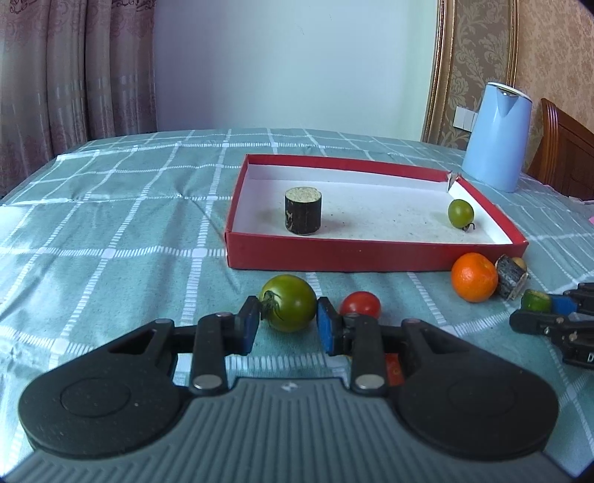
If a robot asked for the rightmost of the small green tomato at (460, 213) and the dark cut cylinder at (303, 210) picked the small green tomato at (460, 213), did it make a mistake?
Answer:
no
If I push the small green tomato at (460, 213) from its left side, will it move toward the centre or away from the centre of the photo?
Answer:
away from the centre
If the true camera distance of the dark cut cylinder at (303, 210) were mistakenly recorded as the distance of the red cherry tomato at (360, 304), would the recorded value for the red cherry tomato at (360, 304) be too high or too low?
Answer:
too high
